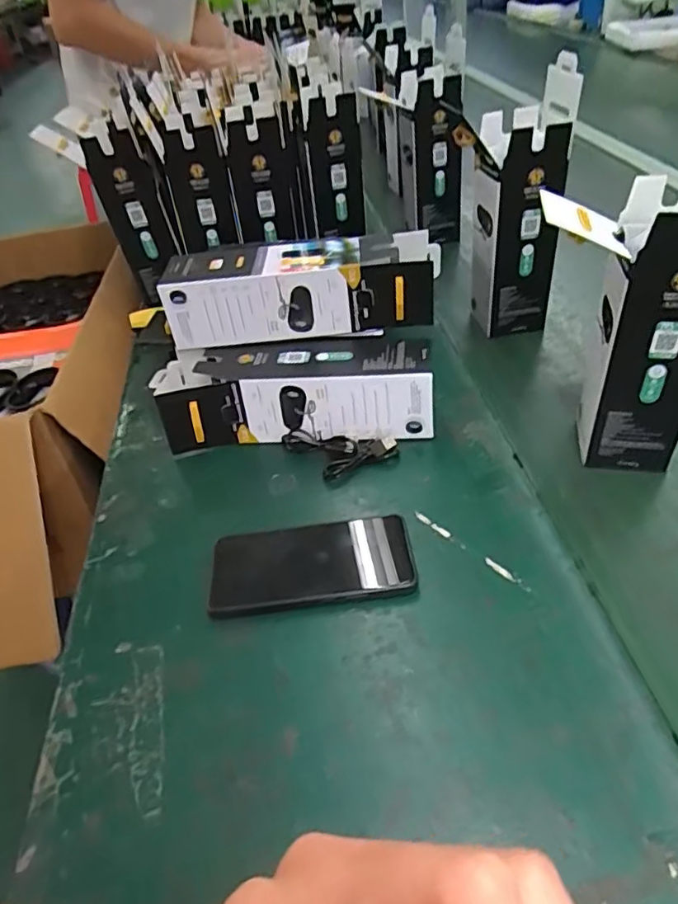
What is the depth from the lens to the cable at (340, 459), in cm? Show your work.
Opposite edges: (282, 443), (398, 454)
True size across the line of sight ~ 11.1 cm
Size in pixels = sqrt((398 - 282)**2 + (454 - 443)**2) = 117 px
Focal length ~ 600 px
Depth = focal length * true size / size in pixels = 600 * 11.1 / 117 = 56.9 cm
